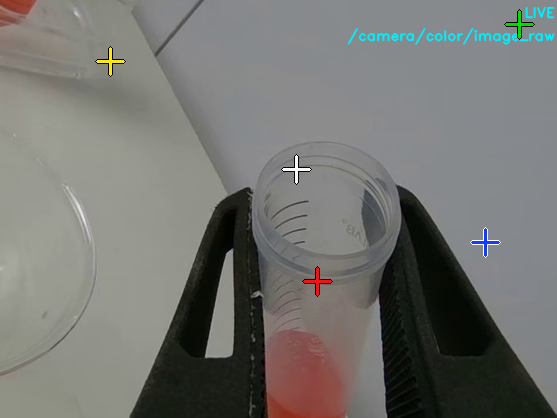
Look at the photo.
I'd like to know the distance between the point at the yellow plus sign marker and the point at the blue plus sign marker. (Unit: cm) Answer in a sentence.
In the real scene, the point at the yellow plus sign marker and the point at the blue plus sign marker are separated by 30.3 cm, point to point.
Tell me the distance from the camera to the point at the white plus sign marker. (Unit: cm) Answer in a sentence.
The distance between the lens and the point at the white plus sign marker is 12.1 cm.
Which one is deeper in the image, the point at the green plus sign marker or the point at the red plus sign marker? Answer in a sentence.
From the camera's viewpoint, the farther of the point at the red plus sign marker and the point at the green plus sign marker is the point at the green plus sign marker.
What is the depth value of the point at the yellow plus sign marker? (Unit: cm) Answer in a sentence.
The camera is separated from the point at the yellow plus sign marker by 39.3 cm.
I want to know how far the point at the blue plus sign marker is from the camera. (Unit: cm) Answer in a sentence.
The camera's distance to the point at the blue plus sign marker comes out to 31.7 cm.
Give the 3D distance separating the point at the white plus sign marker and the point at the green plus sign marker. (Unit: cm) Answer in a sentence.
The point at the green plus sign marker lies at a distance from the point at the white plus sign marker of about 24.6 cm.
